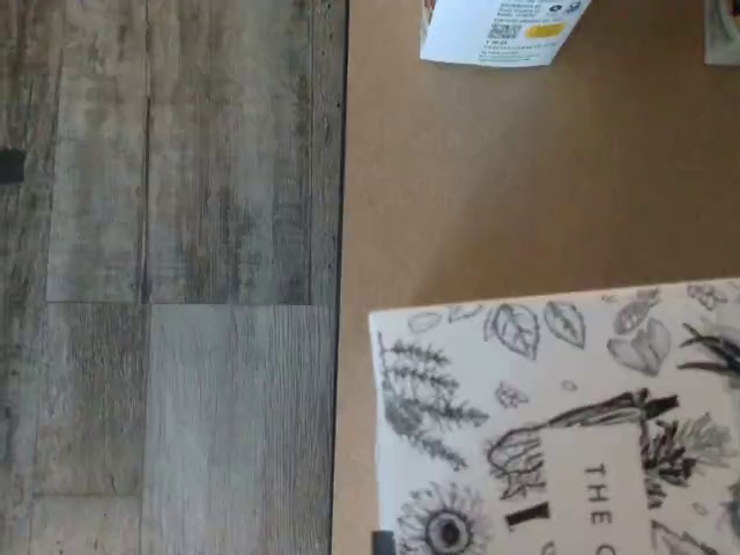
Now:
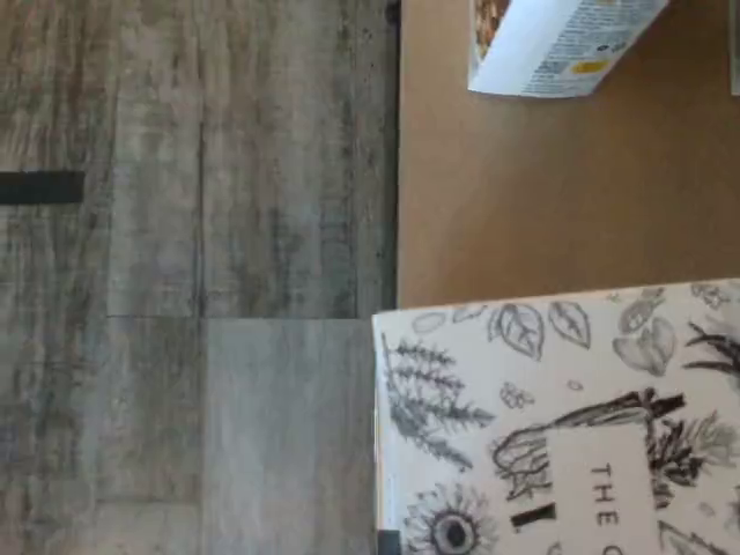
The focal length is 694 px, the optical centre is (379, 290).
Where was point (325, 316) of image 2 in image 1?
[277, 302]
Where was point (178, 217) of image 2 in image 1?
[122, 197]
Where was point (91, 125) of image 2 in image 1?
[33, 101]
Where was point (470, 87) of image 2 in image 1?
[422, 56]
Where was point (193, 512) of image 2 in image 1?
[134, 507]
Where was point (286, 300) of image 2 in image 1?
[235, 285]
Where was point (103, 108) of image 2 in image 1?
[45, 82]
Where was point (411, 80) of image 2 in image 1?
[358, 48]
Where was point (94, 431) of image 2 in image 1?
[31, 422]
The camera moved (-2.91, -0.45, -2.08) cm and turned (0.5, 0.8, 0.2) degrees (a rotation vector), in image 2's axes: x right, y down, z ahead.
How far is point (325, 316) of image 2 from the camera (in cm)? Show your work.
Match in image 1: (277, 302)
Lens distortion: small
Without the rotation = (277, 302) rotated by (-0.5, -0.8, -0.2) degrees = (267, 308)
Disparity in x = 267 - 325 = -58 px
Pixels from centre = 267 - 379 = -112 px
Depth = (focal length × move right - pixels from centre × move ahead) / disparity = (694 × (-2.91) - (-112) × (-2.08)) / (-58) = (-2019.54 - 232.96) / (-58) = -2252.5 / (-58) = 38.8 cm
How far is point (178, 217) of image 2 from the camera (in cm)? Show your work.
Match in image 1: (122, 197)
Lens distortion: small
Without the rotation = (122, 197) rotated by (-0.5, -0.8, -0.2) degrees = (111, 204)
Disparity in x = 111 - 178 = -67 px
Pixels from centre = 111 - 379 = -268 px
Depth = (focal length × move right - pixels from centre × move ahead) / disparity = (694 × (-2.91) - (-268) × (-2.08)) / (-67) = (-2019.54 - 557.44) / (-67) = -2576.98 / (-67) = 38.5 cm
